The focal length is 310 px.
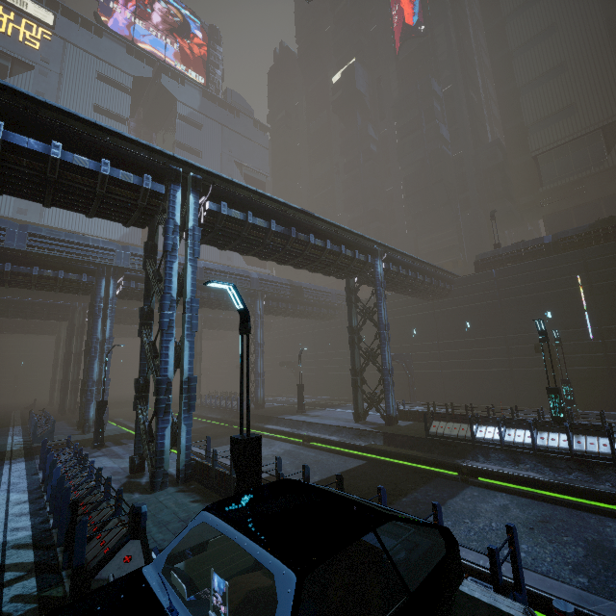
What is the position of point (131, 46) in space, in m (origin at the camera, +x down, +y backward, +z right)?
(-45.55, -53.69, -30.79)

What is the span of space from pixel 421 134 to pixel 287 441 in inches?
1918

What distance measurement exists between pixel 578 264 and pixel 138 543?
30740mm

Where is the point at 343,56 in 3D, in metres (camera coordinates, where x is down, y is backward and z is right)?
(-51.81, -63.41, 7.23)

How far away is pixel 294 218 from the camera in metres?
16.3

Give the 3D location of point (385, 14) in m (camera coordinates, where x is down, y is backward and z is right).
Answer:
(-57.63, -60.56, 15.24)

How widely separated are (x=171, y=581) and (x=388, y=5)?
85917 mm

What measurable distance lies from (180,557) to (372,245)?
66.1 ft

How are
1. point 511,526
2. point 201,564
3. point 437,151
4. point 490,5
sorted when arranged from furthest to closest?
1. point 490,5
2. point 437,151
3. point 511,526
4. point 201,564

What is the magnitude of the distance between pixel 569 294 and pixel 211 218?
26.6 metres

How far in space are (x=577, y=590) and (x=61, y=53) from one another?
72870mm

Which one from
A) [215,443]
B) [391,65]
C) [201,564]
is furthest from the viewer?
[391,65]

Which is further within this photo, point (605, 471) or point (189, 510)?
point (605, 471)

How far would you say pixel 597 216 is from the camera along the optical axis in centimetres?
3456

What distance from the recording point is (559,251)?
81.6 feet

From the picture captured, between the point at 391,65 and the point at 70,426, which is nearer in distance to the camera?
the point at 70,426

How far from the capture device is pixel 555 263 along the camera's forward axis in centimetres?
2456

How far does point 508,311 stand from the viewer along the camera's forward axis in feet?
88.0

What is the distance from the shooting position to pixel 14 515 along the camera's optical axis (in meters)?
8.88

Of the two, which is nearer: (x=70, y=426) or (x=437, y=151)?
(x=70, y=426)

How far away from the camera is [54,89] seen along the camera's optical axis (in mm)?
44938

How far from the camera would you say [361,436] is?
61.8 feet

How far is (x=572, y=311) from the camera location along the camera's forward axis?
23.7 metres
